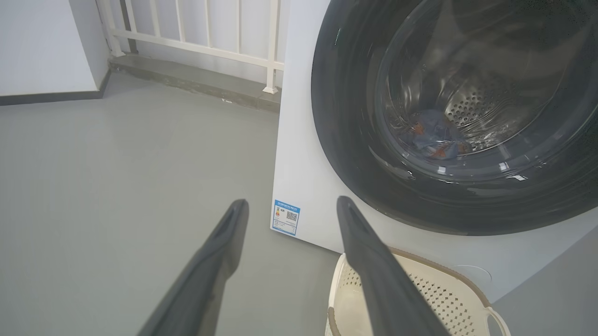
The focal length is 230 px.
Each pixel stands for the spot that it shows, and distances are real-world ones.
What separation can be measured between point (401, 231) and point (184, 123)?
1040 millimetres

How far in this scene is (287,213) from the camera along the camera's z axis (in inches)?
22.67

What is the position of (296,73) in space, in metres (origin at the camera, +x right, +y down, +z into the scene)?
(-0.008, -0.181, 0.382)

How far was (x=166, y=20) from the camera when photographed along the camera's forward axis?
1.186m

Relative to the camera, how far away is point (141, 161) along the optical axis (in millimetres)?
817

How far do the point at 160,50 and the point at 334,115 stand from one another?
4.988 ft

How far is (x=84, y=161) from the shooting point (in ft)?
2.531

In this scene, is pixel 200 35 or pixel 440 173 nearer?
pixel 440 173

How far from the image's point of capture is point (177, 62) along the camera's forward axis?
1.393 metres

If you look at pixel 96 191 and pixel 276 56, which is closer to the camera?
pixel 96 191

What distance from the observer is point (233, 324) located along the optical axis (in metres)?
0.451

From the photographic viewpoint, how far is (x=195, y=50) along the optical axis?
1.241m

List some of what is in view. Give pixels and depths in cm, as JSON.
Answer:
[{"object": "clothes", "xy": [434, 134], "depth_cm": 48.6}, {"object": "white railing", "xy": [208, 25], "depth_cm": 114.3}, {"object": "washing machine door", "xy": [355, 140], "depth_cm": 39.1}]

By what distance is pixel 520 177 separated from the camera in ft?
1.178

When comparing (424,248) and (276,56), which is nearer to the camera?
(424,248)

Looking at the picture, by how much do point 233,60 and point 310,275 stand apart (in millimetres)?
1263

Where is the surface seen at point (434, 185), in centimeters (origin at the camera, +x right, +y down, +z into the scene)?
(23.9, 1.0, 40.3)

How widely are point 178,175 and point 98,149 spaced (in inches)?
14.51
